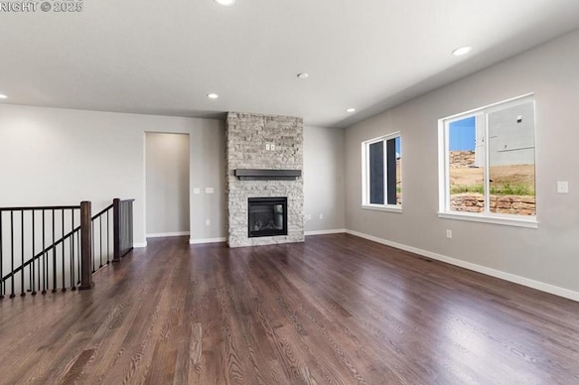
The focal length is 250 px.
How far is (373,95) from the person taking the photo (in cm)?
416

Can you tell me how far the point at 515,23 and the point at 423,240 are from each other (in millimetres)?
3058

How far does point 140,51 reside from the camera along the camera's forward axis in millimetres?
2586

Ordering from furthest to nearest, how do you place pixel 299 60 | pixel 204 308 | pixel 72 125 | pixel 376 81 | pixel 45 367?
pixel 72 125 > pixel 376 81 > pixel 299 60 > pixel 204 308 > pixel 45 367

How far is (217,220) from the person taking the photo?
5.46 metres

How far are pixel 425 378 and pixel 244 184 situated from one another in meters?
4.15

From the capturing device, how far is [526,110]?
3.01m

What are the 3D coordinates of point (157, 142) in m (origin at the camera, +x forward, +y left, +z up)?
(6.31, 3.48, 1.32)

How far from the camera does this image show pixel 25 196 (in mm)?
4327

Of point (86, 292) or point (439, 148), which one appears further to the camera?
point (439, 148)

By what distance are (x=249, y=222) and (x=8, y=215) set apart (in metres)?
4.29

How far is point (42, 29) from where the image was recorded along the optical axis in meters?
2.18

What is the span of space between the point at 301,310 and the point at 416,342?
94 centimetres

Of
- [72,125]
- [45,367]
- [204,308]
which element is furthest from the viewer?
[72,125]

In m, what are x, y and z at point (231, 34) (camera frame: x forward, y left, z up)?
(2.36, 0.57, 1.54)

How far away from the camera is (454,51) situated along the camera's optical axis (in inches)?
111

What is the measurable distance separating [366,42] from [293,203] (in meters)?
3.44

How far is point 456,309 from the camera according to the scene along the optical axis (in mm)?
2379

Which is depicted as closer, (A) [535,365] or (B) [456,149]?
(A) [535,365]

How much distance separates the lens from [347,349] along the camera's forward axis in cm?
175

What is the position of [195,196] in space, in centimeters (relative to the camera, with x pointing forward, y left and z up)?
(530, 207, -9)

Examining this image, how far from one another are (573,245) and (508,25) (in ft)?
7.34

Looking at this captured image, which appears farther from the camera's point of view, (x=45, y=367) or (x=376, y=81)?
(x=376, y=81)
